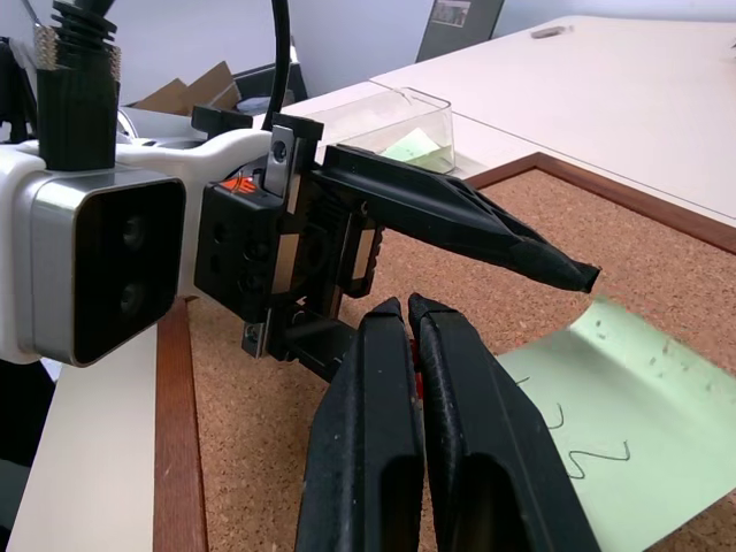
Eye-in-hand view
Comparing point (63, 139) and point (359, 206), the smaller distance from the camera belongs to point (63, 139).
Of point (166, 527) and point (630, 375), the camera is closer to point (630, 375).
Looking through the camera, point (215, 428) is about 19.6cm away.
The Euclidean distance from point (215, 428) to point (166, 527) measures 4.2cm.
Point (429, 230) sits 12.3cm from the camera.
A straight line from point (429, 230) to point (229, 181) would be 6.2cm long.
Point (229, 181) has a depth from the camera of 13.6cm.
